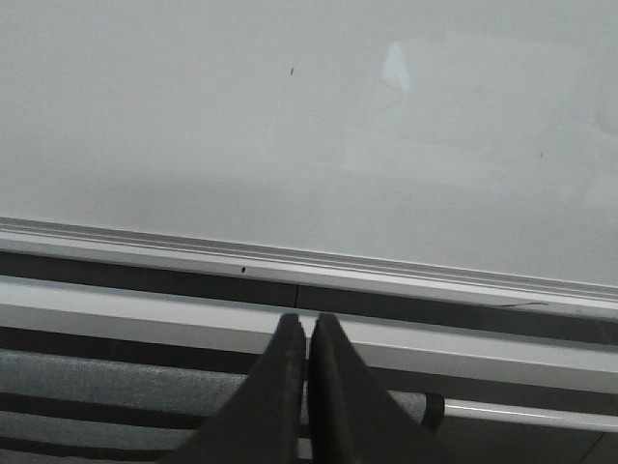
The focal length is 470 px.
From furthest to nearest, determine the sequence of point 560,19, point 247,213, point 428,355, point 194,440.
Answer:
point 428,355, point 247,213, point 560,19, point 194,440

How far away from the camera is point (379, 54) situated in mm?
155

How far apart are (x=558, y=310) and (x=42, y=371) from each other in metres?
0.259

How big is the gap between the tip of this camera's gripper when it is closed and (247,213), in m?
0.085

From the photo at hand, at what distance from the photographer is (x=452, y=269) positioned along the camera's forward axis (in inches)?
8.06

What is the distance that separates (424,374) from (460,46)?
16.6 centimetres

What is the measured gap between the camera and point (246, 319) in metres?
0.231

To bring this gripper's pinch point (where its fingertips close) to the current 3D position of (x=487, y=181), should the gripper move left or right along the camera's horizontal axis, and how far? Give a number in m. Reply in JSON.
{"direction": "right", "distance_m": 0.067}

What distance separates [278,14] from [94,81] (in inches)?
2.63

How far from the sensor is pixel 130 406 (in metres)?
0.267

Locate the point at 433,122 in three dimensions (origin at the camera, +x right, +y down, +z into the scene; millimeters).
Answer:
(43, -32, 167)

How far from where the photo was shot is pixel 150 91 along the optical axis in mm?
164

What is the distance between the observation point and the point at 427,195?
184mm

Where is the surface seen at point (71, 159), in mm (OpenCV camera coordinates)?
(-88, -20, 179)

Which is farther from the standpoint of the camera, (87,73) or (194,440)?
(87,73)

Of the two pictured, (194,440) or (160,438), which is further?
(160,438)

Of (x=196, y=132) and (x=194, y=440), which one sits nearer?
(x=194, y=440)

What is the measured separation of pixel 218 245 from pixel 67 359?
0.113m

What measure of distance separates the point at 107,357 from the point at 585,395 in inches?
9.79

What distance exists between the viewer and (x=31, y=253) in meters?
0.212

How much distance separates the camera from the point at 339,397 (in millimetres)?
77

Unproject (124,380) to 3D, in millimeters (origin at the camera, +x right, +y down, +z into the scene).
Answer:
(-99, 90, 257)

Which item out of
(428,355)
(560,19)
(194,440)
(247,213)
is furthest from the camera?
(428,355)

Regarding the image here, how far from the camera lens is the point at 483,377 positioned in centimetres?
24.6

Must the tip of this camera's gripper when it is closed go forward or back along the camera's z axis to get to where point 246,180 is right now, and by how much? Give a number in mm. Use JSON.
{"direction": "forward", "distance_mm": 66}

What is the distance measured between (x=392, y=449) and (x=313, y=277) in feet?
0.475

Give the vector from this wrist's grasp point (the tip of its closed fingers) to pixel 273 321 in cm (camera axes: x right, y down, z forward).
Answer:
(-1.7, 2.0, 11.6)
